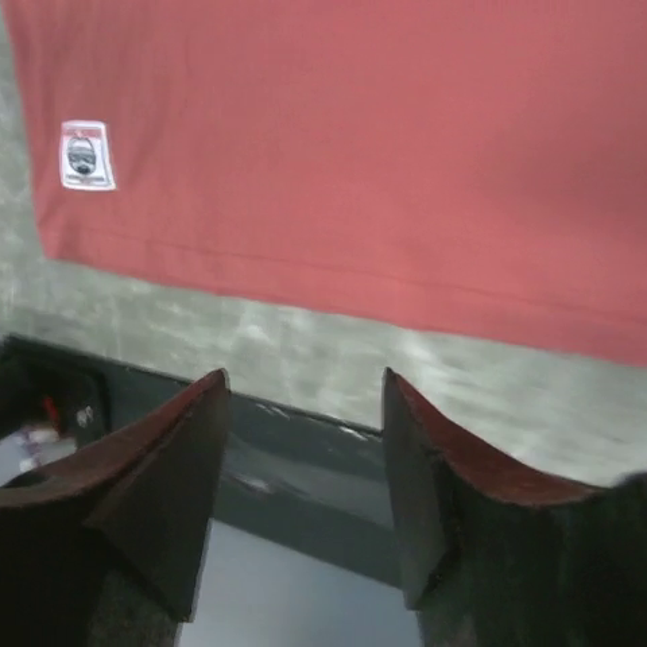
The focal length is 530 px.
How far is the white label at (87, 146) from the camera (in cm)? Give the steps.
Actual size ≈ 4.3 cm
Edge pixels: (87, 121), (87, 189)
Apparent size = 189 − 121 = 68 px
Distance = focal length × actual size ÷ apparent size = 530 × 4.3 ÷ 68 = 33.5 cm
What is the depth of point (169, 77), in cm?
29.3
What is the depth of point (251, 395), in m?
0.357
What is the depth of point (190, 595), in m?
0.107
